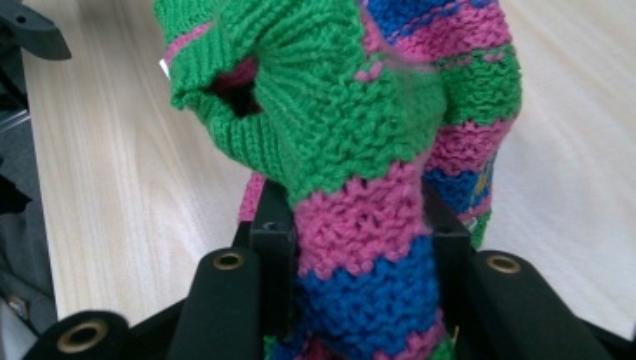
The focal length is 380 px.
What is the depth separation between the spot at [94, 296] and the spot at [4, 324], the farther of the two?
Approximately 8.3 cm.
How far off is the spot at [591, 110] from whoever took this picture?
Approximately 17.8 cm.
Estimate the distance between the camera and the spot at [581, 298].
Approximately 15.1 cm.
